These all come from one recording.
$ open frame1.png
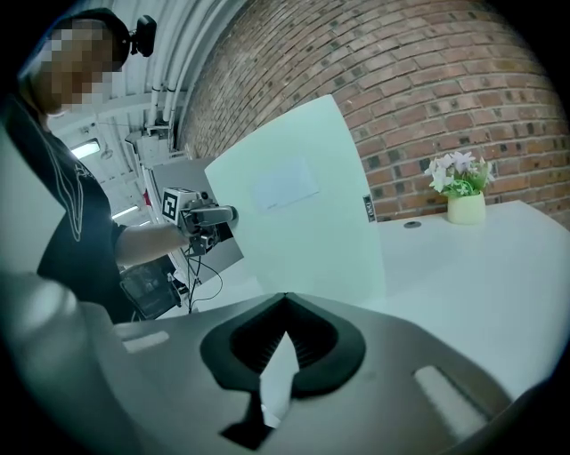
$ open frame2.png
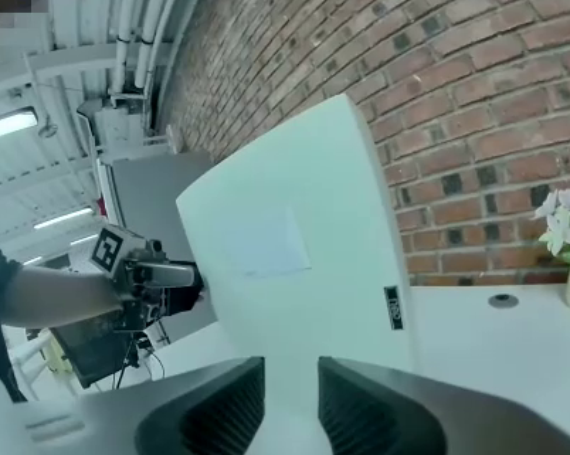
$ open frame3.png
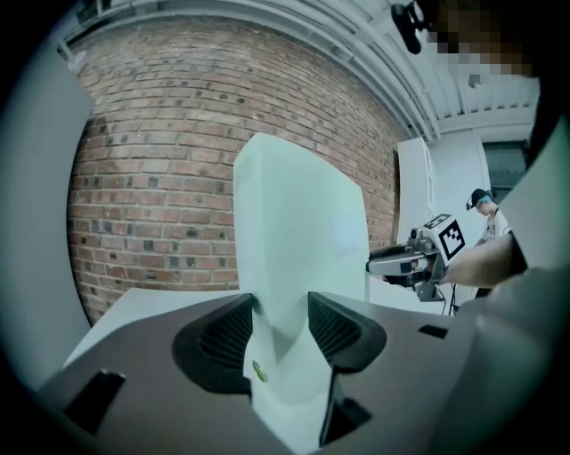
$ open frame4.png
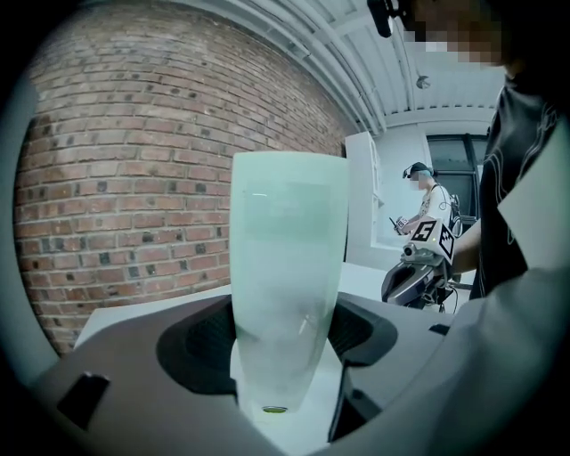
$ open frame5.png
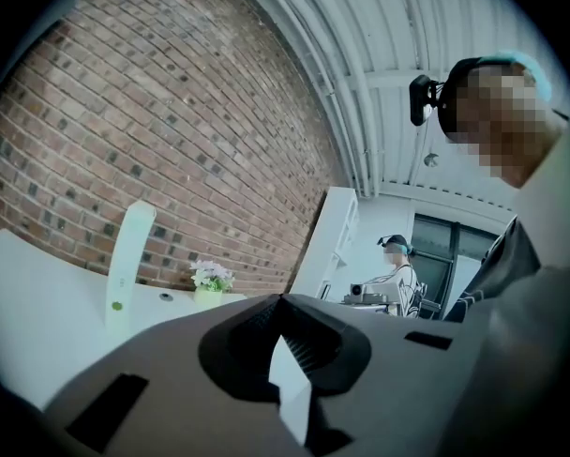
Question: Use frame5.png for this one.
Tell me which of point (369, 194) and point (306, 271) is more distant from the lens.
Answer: point (369, 194)

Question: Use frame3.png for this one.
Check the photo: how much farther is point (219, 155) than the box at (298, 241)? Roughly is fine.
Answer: 35 centimeters

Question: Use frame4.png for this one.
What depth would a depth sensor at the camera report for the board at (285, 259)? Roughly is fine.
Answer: 8 centimeters

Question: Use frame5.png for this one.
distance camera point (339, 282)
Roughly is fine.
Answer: 207 centimeters

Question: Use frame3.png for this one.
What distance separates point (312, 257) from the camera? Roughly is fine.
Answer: 11 centimeters

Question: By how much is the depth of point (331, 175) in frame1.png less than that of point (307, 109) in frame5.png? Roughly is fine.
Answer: 81 centimeters

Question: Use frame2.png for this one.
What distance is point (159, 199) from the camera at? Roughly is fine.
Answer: 93 centimeters

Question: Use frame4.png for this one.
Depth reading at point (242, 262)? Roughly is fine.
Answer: 8 centimeters

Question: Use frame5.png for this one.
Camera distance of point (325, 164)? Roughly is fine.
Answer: 142 centimeters

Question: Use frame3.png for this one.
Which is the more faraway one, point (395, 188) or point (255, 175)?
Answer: point (395, 188)

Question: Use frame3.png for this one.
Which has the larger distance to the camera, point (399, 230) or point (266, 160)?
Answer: point (399, 230)

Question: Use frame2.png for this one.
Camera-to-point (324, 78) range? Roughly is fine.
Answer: 58 centimeters

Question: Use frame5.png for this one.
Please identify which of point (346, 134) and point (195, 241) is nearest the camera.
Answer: point (195, 241)

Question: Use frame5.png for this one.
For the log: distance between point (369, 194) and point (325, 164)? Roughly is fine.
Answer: 133 centimeters

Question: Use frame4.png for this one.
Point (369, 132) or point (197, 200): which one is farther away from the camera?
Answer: point (369, 132)

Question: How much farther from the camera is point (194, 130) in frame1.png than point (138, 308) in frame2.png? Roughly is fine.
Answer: 92 centimeters

